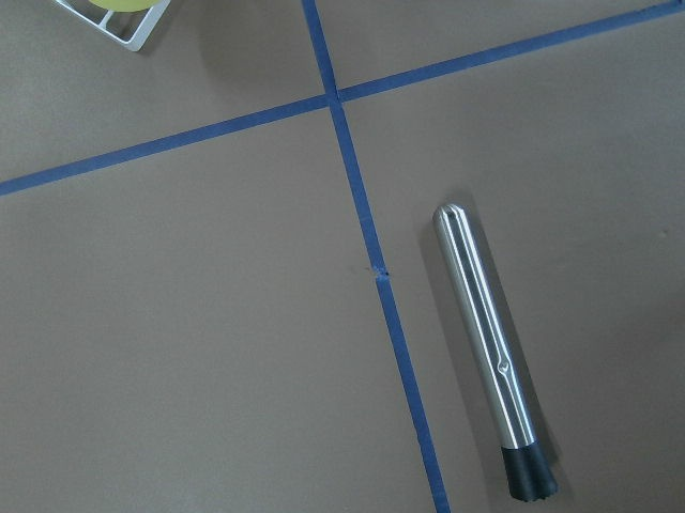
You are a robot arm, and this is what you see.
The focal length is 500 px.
Q: How far from the camera would you say pixel (128, 87) is?
A: Looks like 37.6 centimetres.
Q: Find the depth of the muddler at (488, 342).
A: Roughly 34.4 centimetres.
Q: What distance is pixel (632, 372) from the camera at?
A: Approximately 35.6 centimetres.
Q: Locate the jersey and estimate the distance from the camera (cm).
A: The camera can't see the jersey from here.
